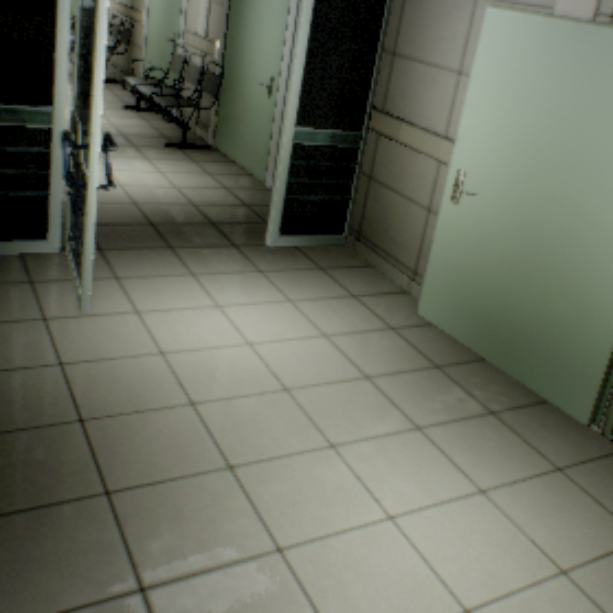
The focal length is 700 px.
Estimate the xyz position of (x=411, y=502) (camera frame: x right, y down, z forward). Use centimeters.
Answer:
(47, 82, 304)

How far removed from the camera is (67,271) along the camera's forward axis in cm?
465

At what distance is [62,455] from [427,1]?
3744mm

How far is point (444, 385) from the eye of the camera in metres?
3.99

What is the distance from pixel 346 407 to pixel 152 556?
1323 millimetres

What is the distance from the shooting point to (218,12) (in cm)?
814

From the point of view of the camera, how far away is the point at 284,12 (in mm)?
6634

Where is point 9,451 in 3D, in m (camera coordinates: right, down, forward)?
(-1.17, 0.56, 3.02)

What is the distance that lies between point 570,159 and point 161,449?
2.50 meters

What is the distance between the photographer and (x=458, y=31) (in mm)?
4500

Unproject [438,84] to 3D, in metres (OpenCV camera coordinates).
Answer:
(0.93, -1.56, 4.73)

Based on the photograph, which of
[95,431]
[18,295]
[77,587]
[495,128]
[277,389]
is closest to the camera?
[77,587]

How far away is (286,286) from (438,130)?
4.99 feet

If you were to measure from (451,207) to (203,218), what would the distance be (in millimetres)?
2407

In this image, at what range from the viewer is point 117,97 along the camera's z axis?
10.3 meters

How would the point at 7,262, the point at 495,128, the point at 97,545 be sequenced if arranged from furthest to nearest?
the point at 7,262
the point at 495,128
the point at 97,545

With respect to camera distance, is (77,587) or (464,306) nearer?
(77,587)

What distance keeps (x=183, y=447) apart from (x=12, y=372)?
97cm

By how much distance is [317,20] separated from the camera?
16.3 ft

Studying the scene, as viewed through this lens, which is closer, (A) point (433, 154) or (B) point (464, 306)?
(B) point (464, 306)

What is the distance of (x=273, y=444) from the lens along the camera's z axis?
328 centimetres

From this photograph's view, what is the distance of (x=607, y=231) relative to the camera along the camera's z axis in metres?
3.46

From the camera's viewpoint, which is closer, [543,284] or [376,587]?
[376,587]
